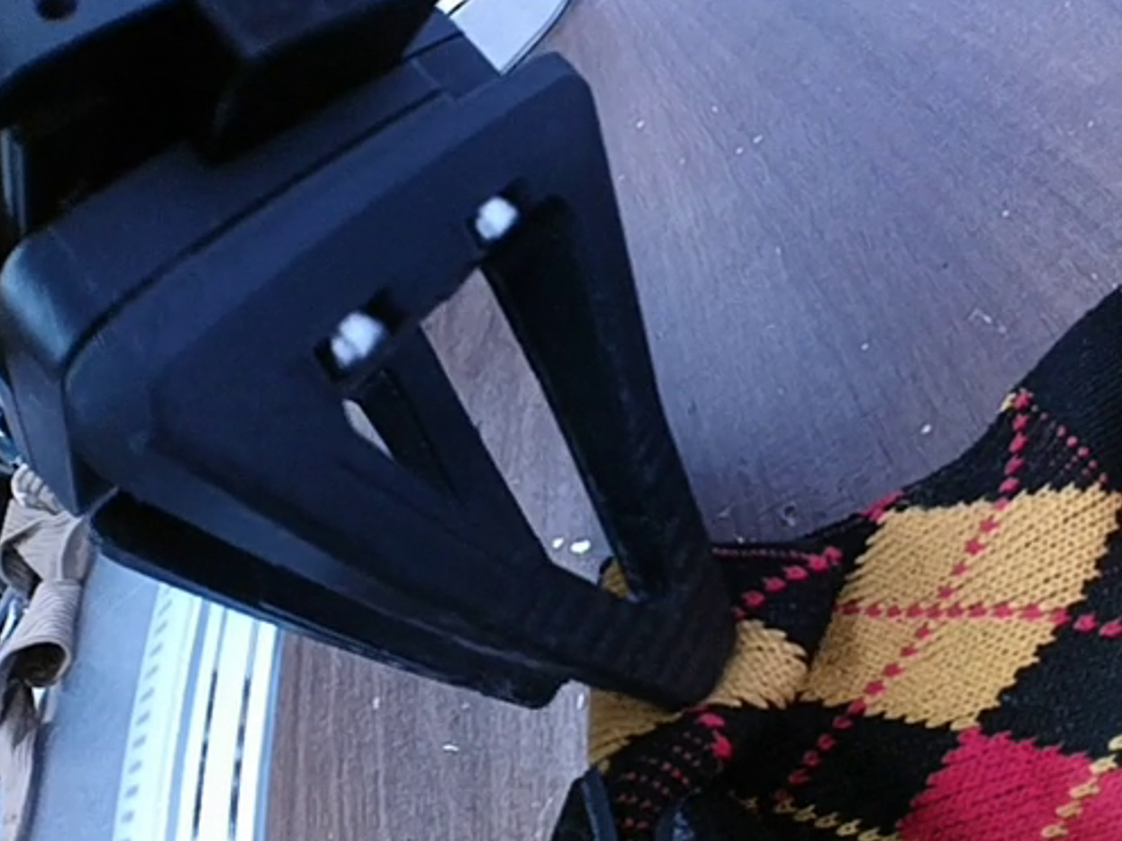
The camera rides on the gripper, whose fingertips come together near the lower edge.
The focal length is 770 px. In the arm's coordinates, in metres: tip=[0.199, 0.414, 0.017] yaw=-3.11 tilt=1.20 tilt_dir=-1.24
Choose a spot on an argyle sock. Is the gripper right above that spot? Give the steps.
Argyle sock: pixel (1025, 706)
Where the gripper would land: (710, 818)
Offset right in the picture: about 0.050 m
Offset up in the picture: about 0.003 m
Picture right, in the arm's axes = (cos(yaw), sin(yaw)) = (cos(-3.11), sin(-3.11)) = (-1.000, -0.032)
Picture up, in the arm's axes = (-sin(yaw), cos(yaw)) = (0.032, -1.000)
Move = offset right * picture right + offset up * picture up = 0.050 * (-1.000, -0.032) + 0.003 * (0.032, -1.000) = (-0.050, -0.005) m
Goal = tip + move = (0.199, 0.414) + (-0.050, -0.005) = (0.149, 0.409) m
Length of the move = sqrt((-0.050)^2 + (-0.005)^2) = 0.050 m
Lined up (within 0.02 m)? 0.050 >= 0.02, so no
